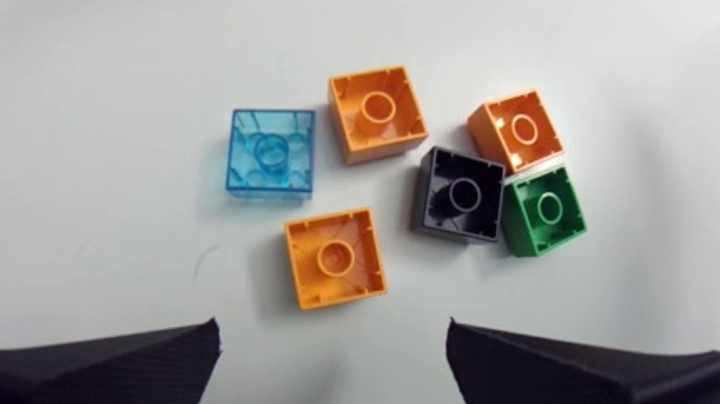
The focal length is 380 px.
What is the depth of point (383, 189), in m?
0.158
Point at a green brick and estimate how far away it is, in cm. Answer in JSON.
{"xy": [545, 212], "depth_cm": 14.7}
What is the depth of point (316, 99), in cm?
15.9
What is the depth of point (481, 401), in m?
0.085
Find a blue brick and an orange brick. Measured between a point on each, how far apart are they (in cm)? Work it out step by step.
Blue brick: at (271, 152), depth ≈ 13.7 cm
Orange brick: at (334, 257), depth ≈ 13.8 cm
Difference in the image plane ≈ 4.5 cm
Depth difference = 13.8 − 13.7 = 0.1 cm
Distance = √(difference in the image plane² + depth difference²) = √(4.5² + 0.1²) = 4.5 cm
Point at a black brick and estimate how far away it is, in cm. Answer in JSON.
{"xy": [461, 194], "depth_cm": 14.5}
